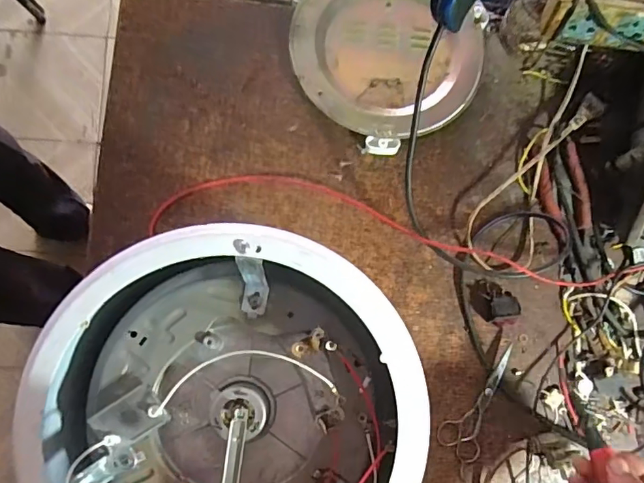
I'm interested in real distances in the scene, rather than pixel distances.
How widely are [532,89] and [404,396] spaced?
409 mm

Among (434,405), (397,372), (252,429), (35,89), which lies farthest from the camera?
(35,89)

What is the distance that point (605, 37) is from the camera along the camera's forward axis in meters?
0.464

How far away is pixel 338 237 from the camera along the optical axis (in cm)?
52.5

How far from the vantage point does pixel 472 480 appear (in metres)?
0.478

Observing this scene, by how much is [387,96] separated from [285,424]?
14.02 inches

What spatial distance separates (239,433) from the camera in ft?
1.104

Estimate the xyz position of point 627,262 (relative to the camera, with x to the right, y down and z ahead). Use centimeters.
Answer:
(33.2, 2.4, 52.4)

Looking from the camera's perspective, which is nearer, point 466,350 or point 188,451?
point 188,451

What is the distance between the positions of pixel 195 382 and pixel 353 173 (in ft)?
0.903

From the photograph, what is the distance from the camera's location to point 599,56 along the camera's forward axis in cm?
55.0

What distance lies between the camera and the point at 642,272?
0.521 meters

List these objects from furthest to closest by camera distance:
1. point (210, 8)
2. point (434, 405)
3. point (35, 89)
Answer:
1. point (35, 89)
2. point (210, 8)
3. point (434, 405)

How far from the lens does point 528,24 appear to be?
530mm

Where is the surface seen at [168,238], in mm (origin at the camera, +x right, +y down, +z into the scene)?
(-97, 0, 329)

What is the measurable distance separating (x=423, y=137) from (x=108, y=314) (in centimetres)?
35.2

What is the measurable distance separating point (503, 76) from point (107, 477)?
1.757 feet

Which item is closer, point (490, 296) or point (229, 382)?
point (229, 382)

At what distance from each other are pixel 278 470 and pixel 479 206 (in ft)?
1.086

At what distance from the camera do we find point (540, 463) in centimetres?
48.2

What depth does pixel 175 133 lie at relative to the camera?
0.539m

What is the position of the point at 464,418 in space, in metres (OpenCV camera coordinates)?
(0.146, 0.181, 0.487)
